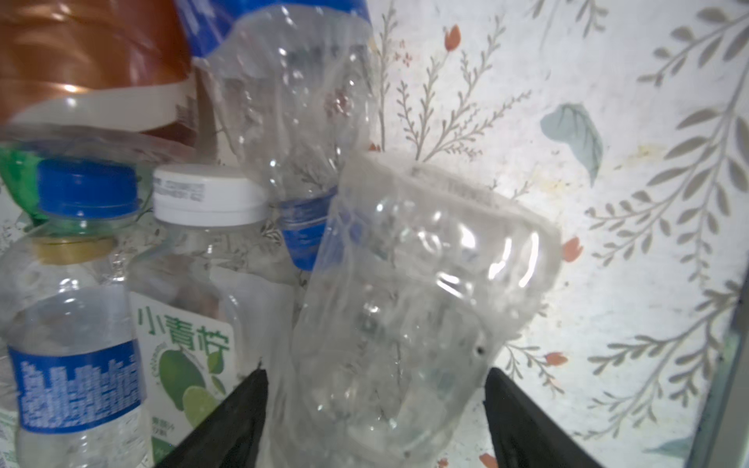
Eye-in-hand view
Which way must the blue-capped bottle at 77,365 move to reach the lime-label bottle at 190,344, left or right? Answer: Right
Is 3 cm of forward travel enough to carry the fingertips beyond the point where they line up with the blue-capped bottle at 77,365? Answer yes or no. Answer: Yes
